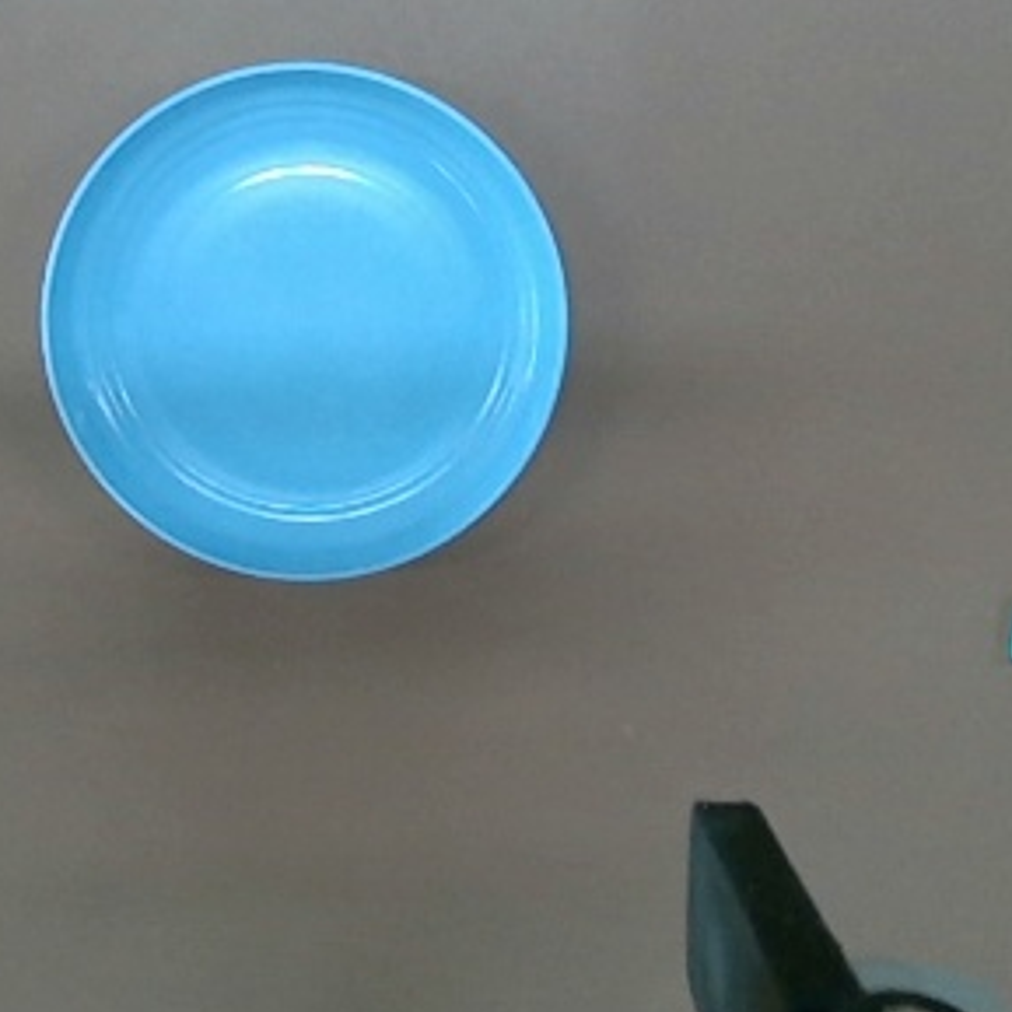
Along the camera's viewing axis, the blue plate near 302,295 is 0.529 meters out.
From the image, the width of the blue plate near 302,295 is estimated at 0.196 meters.
